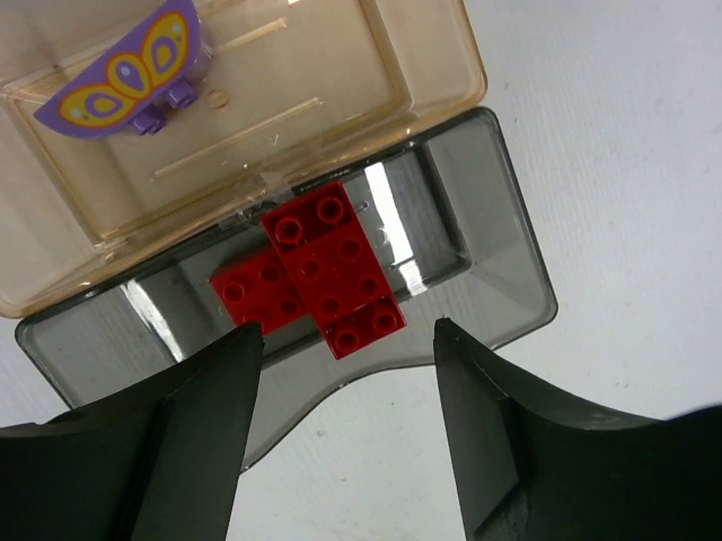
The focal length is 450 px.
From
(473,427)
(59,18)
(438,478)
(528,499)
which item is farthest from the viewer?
(438,478)

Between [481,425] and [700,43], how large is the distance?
224 millimetres

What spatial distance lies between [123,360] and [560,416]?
19.2cm

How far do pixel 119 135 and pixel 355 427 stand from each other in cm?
17.3

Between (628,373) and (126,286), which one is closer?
(126,286)

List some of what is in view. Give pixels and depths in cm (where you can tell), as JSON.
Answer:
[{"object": "grey bin", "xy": [508, 271], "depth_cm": 17.0}, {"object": "tan bin", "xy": [440, 68]}, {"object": "yellow butterfly", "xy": [119, 73], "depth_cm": 14.1}]

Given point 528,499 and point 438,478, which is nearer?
point 528,499

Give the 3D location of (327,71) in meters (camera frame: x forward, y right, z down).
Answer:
(0.182, -0.015, -0.083)

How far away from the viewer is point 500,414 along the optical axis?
0.078 metres

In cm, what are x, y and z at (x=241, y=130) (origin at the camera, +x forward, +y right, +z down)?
(18.3, -5.0, -5.9)

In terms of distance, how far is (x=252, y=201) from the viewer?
0.497 feet

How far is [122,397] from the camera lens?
87 mm

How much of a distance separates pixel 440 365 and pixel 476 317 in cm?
9.3

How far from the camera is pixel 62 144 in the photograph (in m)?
0.174

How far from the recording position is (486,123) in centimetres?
13.5

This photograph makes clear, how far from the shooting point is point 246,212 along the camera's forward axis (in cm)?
15.3

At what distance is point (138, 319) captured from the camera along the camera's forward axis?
19.7cm

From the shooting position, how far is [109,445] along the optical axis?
0.062 meters
